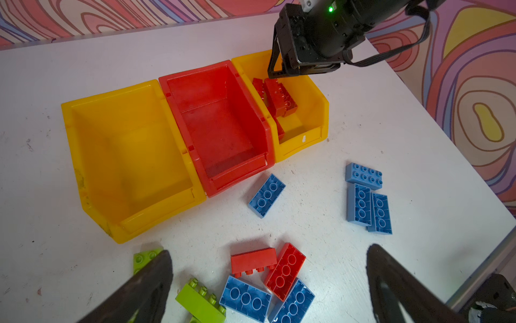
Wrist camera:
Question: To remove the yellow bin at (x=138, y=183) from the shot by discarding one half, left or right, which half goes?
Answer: left

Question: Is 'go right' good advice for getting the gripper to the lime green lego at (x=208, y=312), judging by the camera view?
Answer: no

